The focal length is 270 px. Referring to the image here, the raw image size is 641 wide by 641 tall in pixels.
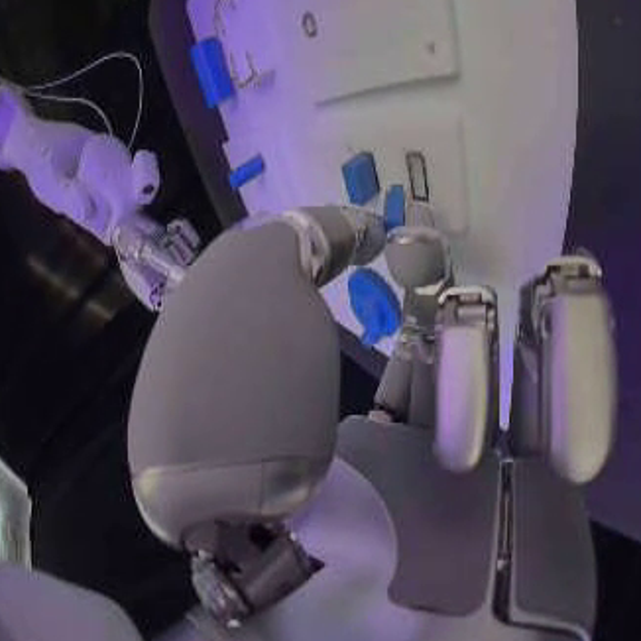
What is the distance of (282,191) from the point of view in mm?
265

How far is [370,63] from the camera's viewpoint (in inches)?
4.21

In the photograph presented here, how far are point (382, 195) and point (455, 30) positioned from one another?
9.1 centimetres

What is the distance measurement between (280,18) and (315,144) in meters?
0.081

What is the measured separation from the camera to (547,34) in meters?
0.048

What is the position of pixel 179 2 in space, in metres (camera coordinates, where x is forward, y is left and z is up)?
(0.227, 0.209, 0.324)

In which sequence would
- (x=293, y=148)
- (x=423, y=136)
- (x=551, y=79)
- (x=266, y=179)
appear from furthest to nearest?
1. (x=266, y=179)
2. (x=293, y=148)
3. (x=423, y=136)
4. (x=551, y=79)

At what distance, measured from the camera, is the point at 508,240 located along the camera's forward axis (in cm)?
11.3

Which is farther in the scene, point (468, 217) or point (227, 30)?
point (227, 30)

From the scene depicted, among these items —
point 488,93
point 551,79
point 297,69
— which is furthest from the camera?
point 297,69

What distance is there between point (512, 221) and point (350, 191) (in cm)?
9.2

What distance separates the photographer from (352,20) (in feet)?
0.322

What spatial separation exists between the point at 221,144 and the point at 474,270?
38.7 cm

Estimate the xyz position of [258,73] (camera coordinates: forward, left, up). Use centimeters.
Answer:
(17.0, 5.4, 15.1)

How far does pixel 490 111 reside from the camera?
8.3 centimetres

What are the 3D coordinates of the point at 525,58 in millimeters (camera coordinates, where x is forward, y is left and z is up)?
(59, -77, 78)

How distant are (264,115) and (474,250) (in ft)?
0.680

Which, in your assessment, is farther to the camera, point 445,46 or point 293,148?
point 293,148

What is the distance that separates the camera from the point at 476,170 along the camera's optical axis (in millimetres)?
105

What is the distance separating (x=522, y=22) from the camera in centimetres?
5.2

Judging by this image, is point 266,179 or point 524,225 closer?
point 524,225

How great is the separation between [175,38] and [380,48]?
40.6 centimetres

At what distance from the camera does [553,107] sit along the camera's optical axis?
62mm
